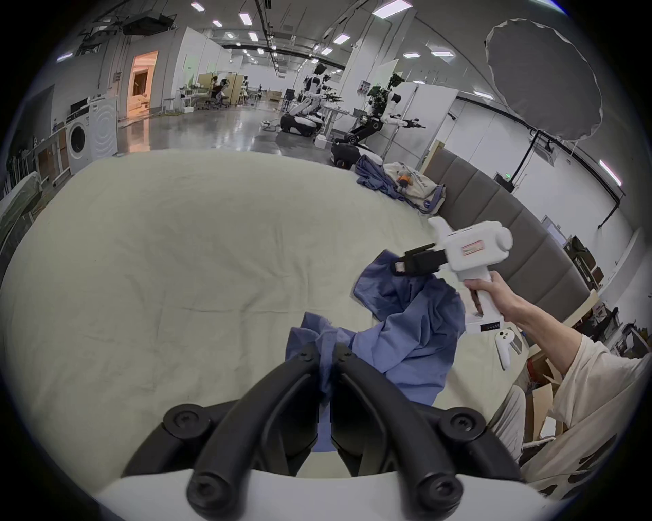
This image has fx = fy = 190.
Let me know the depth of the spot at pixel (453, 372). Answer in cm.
30.4 centimetres
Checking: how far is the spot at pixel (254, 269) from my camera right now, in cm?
33.8 centimetres
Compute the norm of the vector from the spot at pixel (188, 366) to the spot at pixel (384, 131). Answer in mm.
4070 millimetres
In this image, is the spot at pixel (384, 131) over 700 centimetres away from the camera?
No
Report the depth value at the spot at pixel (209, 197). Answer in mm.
439 millimetres
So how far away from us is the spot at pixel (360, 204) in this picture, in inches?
26.7 inches
